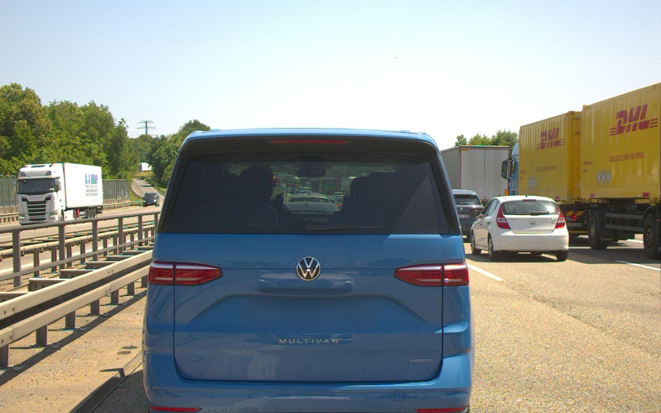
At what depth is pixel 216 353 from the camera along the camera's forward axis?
621 cm

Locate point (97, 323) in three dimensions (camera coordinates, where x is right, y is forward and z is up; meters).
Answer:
(-2.49, 12.73, -1.30)

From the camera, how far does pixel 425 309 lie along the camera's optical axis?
624 centimetres

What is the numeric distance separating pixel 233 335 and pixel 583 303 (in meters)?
10.9

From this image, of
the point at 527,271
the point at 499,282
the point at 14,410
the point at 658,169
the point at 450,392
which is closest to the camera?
the point at 450,392

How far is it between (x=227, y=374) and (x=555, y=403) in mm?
3210

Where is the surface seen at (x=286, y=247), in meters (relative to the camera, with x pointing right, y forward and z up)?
(-0.22, 6.17, -0.23)

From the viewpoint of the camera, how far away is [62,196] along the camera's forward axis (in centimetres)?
7406

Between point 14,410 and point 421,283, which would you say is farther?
point 14,410

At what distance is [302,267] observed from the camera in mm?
6213

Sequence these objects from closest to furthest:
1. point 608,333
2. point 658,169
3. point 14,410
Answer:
point 14,410 < point 608,333 < point 658,169

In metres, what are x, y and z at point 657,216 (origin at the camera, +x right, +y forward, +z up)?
(7.76, 27.80, -0.33)

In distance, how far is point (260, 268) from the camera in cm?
617

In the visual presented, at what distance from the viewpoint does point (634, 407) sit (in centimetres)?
845

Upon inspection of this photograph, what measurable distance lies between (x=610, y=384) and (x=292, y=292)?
4.00m

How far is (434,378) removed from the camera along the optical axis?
6273 millimetres

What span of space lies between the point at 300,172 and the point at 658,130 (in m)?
22.5

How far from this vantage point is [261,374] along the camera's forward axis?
6211 mm

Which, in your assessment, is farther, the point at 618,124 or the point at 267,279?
the point at 618,124

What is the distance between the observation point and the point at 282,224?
21.0 ft

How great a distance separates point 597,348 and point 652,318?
3226 mm

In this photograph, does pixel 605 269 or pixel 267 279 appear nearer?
pixel 267 279

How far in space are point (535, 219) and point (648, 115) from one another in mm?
4305
